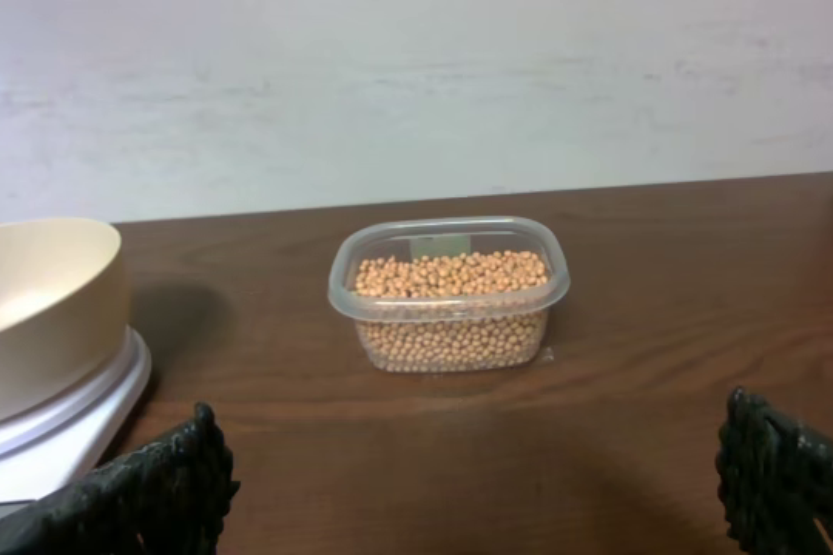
Question: If you counted objects on each side of the photo's vertical midline, which side's count, right or left, would leave out the bowl located at column 51, row 279?
Answer: right

Question: To get the white scale located at column 37, row 449 out of the picture by the shortest sideways route, do I slide it left or right?
Answer: left

